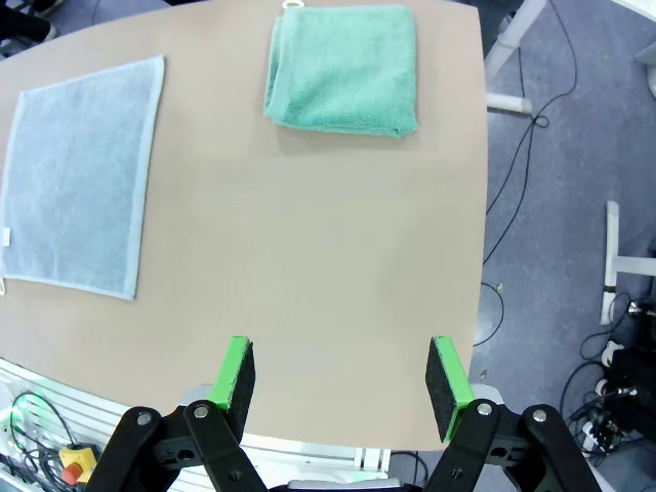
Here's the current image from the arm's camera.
- Estimate the distance between the camera and the pale grey-blue towel @ (82,174). I need it in cm. Tell me briefly.
- I'd estimate 45.6 centimetres.
- Does the camera see the surface at (90,464) at a greater distance than the surface at (309,172)? Answer yes or no.
- yes
- For this image, determine the depth of the mint green towel @ (344,71). I need it in cm. Tell me briefly.
- It's roughly 39.3 centimetres from the lens.
- Please determine how far apart the surface at (317,345) and the mint green towel @ (344,71) are. I need it in cm. Tell me briefly.
- ~32.3 centimetres
- So how far away from us is the surface at (317,345) in this picture, in cm? Tell me briefly.
- The camera is 43.0 centimetres from the surface at (317,345).
